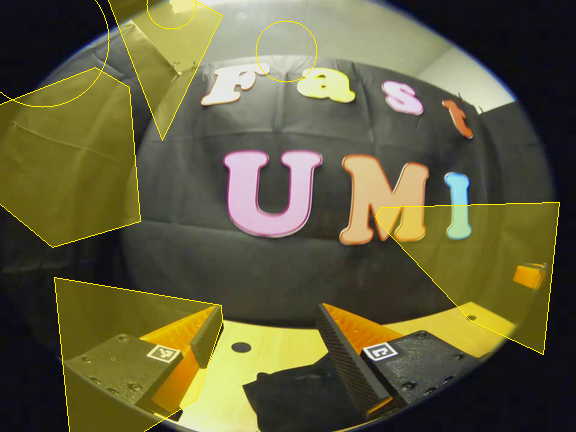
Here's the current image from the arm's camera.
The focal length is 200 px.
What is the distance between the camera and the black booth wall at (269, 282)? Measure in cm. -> I'd estimate 51.8 cm.
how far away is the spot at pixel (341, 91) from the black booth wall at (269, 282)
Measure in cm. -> Approximately 81.2 cm.
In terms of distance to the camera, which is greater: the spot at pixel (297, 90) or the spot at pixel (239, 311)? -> The spot at pixel (297, 90) lies farther out.
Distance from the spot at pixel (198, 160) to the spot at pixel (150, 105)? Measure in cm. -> Somewhere around 47.4 cm.
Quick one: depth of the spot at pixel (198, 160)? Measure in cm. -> Approximately 57.3 cm.
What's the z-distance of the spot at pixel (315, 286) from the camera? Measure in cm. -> It's roughly 51.5 cm from the lens.
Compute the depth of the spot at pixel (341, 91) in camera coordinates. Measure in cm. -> It's roughly 56.7 cm from the lens.
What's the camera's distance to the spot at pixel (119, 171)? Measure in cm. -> Maybe 46.9 cm.
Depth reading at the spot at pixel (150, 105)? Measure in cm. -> Estimated at 54.7 cm.
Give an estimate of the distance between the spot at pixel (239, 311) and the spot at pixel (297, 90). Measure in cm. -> The distance is about 90.7 cm.
